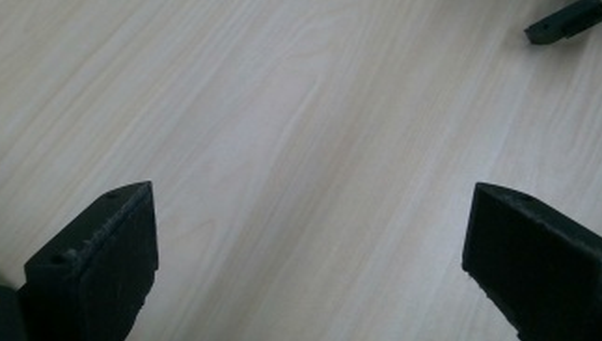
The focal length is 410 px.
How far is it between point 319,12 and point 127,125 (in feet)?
0.51

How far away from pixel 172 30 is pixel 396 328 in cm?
23.8

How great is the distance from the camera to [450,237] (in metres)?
0.24

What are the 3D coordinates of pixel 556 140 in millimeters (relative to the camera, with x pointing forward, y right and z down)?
(269, 163, -19)

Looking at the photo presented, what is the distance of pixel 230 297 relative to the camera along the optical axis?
22.2 cm

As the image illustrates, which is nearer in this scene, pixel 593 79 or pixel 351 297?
pixel 351 297

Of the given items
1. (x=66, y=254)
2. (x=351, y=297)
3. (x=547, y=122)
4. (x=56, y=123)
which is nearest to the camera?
(x=66, y=254)

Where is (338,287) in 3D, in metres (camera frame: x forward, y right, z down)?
(0.228, 0.021, 0.066)

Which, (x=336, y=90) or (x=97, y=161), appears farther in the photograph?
(x=336, y=90)

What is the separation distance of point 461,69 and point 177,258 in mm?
221

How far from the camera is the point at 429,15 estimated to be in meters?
0.30

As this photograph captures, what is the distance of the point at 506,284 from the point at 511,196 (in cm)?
1.8

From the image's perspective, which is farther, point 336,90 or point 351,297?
point 336,90

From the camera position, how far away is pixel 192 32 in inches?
10.90

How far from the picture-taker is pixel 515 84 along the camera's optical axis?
0.923 ft

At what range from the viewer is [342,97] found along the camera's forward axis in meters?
0.27

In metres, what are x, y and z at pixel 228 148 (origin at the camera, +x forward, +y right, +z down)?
(0.250, -0.046, -0.014)

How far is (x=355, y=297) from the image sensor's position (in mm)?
227

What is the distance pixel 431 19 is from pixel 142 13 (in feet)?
0.67

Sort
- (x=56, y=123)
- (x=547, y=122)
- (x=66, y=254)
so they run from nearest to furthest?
(x=66, y=254), (x=56, y=123), (x=547, y=122)

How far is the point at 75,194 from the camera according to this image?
23.4 cm

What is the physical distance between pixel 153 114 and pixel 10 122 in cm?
9.2

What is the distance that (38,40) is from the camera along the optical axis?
0.879 feet
